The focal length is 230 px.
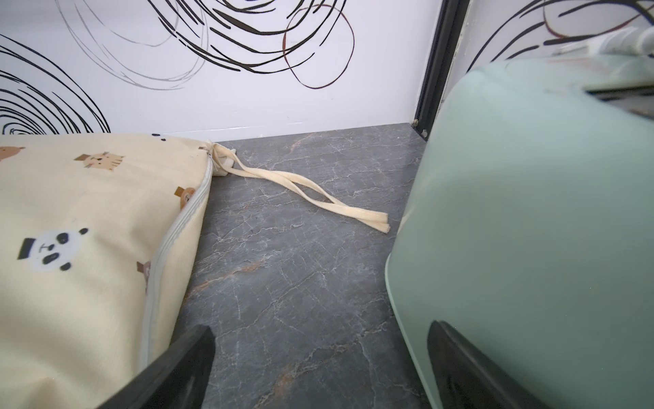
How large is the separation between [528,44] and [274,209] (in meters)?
0.360

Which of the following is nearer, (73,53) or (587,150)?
(587,150)

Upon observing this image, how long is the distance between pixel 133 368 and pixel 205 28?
1.363 feet

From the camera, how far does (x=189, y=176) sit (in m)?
0.239

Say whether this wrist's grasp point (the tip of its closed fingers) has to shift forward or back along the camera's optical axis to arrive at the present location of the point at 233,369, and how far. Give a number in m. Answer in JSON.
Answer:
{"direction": "forward", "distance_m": 0.072}

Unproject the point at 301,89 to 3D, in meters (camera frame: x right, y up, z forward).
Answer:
(-0.037, 0.197, 0.421)

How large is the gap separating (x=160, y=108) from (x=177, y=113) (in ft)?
0.095

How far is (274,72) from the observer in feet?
1.312

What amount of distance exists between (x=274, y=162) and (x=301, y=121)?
133 millimetres

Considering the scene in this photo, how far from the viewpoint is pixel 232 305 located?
0.201 m

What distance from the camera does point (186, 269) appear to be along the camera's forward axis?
20.9 cm

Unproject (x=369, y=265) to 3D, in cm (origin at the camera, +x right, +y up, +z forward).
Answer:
(4.7, -5.7, 22.6)

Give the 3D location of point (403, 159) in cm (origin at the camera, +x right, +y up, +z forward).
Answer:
(12.6, 6.5, 35.7)

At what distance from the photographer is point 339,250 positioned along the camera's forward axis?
23.9 cm

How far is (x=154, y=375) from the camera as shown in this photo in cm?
6.7

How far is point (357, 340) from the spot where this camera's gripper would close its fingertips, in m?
0.101

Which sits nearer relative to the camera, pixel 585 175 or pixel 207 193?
pixel 585 175

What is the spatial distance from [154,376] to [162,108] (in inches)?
18.50

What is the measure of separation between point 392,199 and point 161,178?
0.253 meters

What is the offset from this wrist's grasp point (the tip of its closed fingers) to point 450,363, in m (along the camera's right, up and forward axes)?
(0.045, -0.003, -0.013)

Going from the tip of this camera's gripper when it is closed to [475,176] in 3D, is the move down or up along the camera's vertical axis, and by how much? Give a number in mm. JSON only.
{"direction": "up", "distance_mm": 62}

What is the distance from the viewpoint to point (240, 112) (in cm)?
43.1

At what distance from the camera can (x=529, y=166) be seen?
78 mm

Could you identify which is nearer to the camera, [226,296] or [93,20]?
[226,296]

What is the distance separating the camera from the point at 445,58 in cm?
40.1

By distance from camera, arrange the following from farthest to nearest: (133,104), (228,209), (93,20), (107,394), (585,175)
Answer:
(133,104)
(93,20)
(228,209)
(107,394)
(585,175)

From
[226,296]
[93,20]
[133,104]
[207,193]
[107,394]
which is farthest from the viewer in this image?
[133,104]
